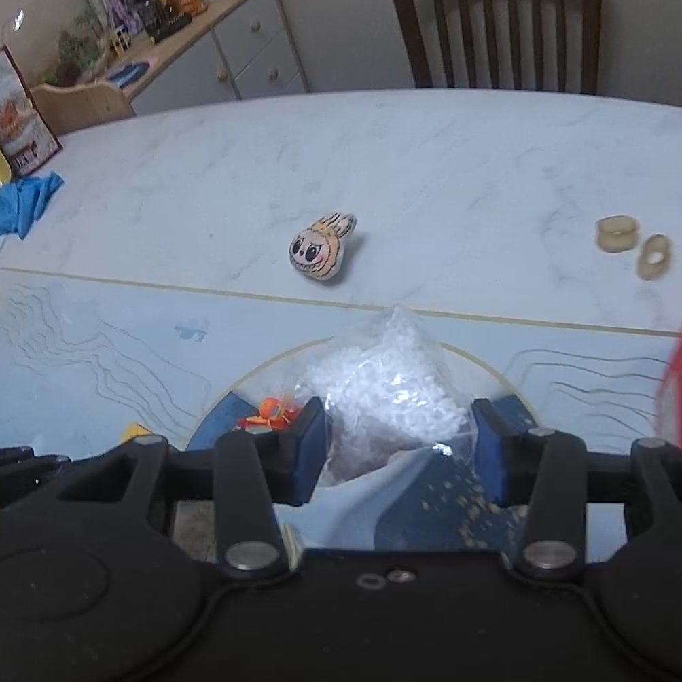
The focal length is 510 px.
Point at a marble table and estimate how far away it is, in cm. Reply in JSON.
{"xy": [415, 155], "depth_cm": 47.5}
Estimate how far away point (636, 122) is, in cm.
45.2
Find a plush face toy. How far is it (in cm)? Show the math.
Pixel: (322, 253)
Edge pixels: (309, 279), (329, 214)
Size in pixels = √((329 − 309)² + (279 − 214)²) = 68 px
True size ≈ 5.5 cm
Depth = focal length × true size / size in pixels = 510 × 5.5 / 68 = 41.2 cm
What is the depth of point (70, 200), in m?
0.584
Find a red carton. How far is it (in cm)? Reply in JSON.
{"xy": [2, 106], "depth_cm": 59.2}
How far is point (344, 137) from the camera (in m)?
0.521
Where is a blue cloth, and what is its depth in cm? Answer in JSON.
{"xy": [15, 212], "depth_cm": 56.1}
